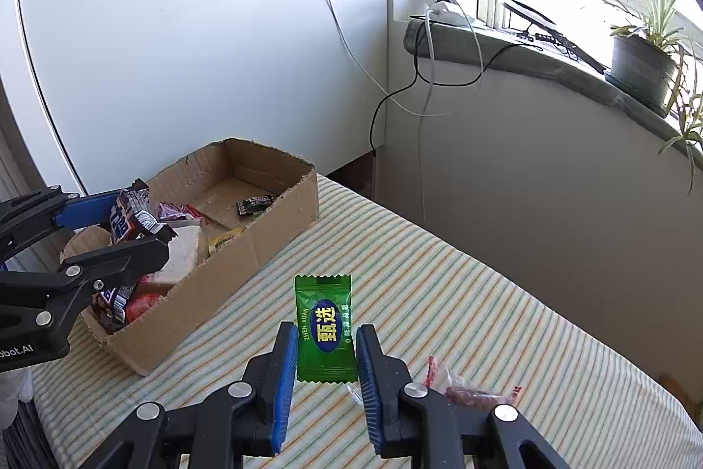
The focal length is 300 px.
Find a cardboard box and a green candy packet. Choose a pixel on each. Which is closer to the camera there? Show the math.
Cardboard box: pixel (224, 172), depth ≈ 39.1 cm
Green candy packet: pixel (325, 359), depth ≈ 11.8 cm
Compare the depths: 11.8 < 39.1
Closer: green candy packet
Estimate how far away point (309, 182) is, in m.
0.289
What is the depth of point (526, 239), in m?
0.506
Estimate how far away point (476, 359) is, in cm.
21.3
